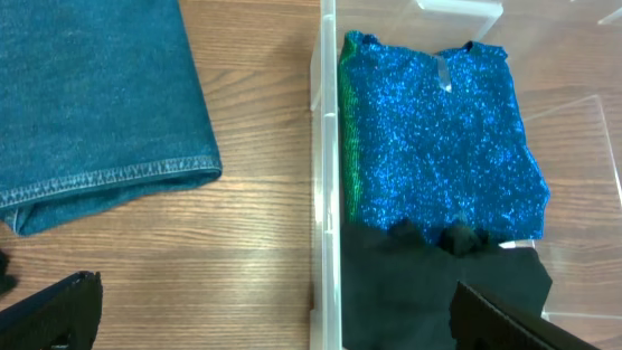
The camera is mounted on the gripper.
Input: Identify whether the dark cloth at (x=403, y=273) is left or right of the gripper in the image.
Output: right
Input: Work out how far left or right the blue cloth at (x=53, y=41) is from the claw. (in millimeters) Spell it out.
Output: left: two hundred one millimetres
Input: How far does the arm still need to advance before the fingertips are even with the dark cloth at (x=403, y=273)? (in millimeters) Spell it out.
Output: one hundred seventy-one millimetres
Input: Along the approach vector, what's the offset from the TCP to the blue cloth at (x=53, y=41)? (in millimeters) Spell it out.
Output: two hundred seventy millimetres
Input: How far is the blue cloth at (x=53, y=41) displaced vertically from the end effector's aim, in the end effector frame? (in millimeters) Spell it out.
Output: up: twenty-eight millimetres
